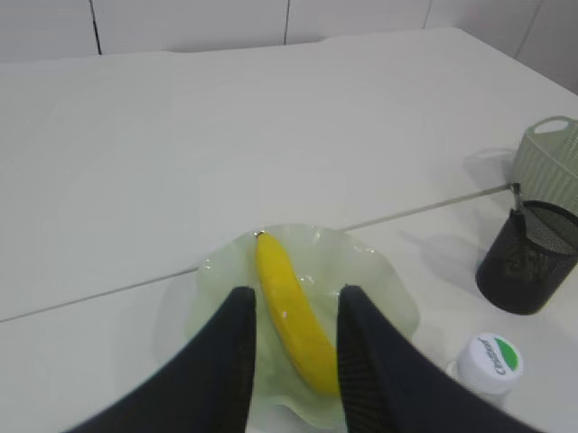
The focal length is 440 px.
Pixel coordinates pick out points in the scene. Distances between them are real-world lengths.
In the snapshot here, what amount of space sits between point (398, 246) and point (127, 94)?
549 millimetres

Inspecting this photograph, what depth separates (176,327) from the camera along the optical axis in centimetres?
45.6

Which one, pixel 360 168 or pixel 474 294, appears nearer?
pixel 474 294

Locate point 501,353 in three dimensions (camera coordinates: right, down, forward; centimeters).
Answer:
(12.2, 8.7, 25.8)

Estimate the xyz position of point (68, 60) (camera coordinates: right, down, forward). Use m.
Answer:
(-0.434, -0.277, 0.875)

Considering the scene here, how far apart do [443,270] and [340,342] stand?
0.47 m

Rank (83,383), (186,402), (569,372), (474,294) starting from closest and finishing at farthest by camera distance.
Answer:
(186,402)
(83,383)
(569,372)
(474,294)

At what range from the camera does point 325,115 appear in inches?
31.64

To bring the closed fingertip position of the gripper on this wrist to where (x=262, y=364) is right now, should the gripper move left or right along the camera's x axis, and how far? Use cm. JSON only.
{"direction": "left", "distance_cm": 3.0}

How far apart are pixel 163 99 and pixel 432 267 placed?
54.1 centimetres

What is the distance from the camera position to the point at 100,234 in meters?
0.54

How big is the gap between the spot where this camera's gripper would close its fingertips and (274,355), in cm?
34.2

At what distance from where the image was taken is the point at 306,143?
2.397 feet

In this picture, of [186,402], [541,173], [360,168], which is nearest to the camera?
[186,402]

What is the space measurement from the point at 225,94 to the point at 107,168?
0.28m

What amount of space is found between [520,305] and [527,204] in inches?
4.43

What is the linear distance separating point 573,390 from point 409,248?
8.68 inches

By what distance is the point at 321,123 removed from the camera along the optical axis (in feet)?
2.57

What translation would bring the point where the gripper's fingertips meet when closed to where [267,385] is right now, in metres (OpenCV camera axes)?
(-0.023, 0.140, 0.296)

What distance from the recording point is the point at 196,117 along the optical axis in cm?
76.0

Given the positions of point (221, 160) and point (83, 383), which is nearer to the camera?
point (83, 383)

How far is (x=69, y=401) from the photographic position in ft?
1.28

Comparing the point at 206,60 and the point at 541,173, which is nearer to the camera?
the point at 541,173

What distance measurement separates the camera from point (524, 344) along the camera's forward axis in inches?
18.78

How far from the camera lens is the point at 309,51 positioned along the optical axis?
101.5 cm

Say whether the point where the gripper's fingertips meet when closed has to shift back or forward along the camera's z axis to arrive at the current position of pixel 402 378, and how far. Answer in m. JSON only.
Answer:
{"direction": "back", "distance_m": 0.045}

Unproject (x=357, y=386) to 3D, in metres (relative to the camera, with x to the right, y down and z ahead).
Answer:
(0.014, 0.038, 0.093)
